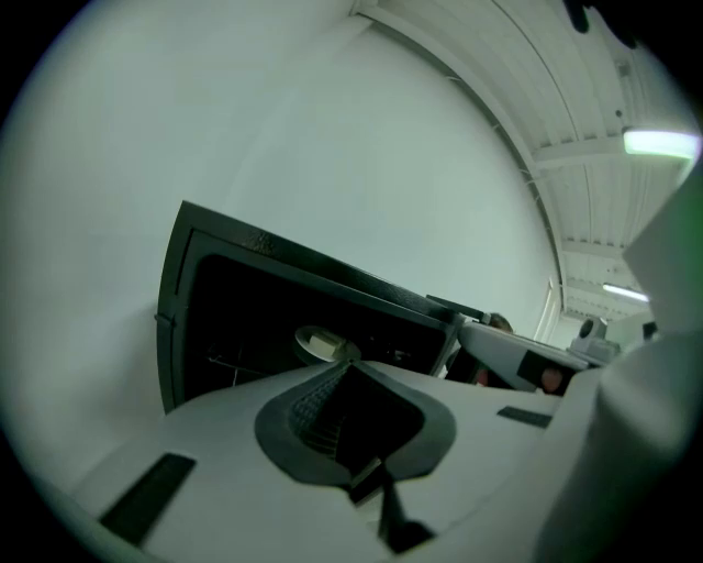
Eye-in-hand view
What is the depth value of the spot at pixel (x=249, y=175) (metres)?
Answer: 0.47
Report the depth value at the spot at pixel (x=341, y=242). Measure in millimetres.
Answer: 643
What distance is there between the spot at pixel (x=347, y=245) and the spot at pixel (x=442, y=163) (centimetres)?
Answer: 74
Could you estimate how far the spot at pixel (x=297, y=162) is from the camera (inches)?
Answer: 20
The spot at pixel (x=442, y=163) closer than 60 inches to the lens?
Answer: Yes
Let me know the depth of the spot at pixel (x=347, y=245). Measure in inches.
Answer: 26
